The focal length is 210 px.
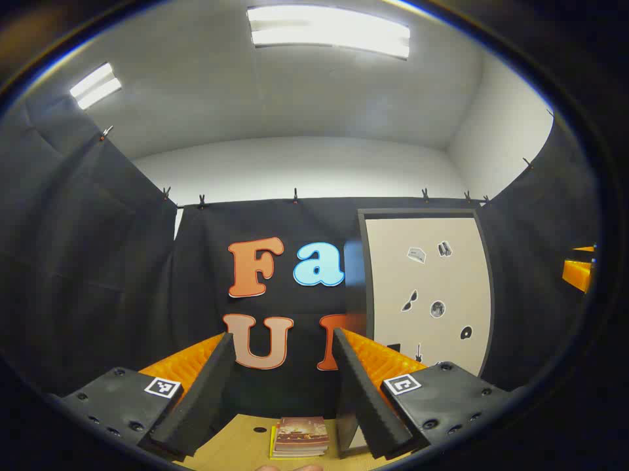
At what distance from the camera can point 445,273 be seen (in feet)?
1.308

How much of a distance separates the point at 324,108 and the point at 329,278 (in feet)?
5.978

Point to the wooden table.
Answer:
[250, 444]

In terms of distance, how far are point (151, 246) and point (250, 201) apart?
59.9 cm

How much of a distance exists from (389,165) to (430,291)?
1927 mm

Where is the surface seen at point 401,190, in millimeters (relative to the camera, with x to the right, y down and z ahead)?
(849, -487, 1845)

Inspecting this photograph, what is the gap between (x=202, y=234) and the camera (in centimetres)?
102.1

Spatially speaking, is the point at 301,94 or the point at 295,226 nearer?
the point at 295,226

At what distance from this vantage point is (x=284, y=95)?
153.3 centimetres

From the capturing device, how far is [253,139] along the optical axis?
2.095 m

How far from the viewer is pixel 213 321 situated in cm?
86.1

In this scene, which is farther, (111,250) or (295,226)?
(295,226)

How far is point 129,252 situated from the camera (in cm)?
57.1

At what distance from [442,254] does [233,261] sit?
2.960 ft

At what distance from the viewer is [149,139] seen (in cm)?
168.2

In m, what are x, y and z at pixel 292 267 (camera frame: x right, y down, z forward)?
(-0.103, 0.177, 0.990)

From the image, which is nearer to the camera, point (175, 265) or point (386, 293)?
point (386, 293)

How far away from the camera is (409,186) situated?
1.860 meters
